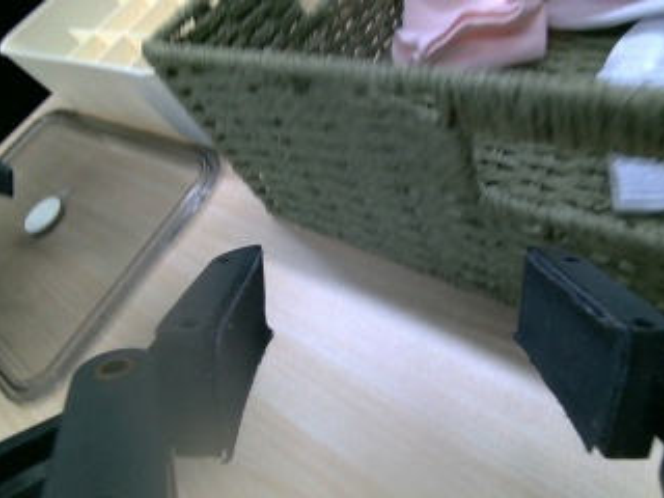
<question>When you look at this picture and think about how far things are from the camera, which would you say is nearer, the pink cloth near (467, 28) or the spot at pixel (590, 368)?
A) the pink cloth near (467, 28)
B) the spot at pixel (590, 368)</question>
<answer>B</answer>
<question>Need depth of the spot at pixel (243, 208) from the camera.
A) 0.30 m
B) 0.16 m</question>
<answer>A</answer>
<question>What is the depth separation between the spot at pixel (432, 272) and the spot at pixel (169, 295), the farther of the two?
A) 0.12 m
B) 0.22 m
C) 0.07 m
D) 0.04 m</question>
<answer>C</answer>
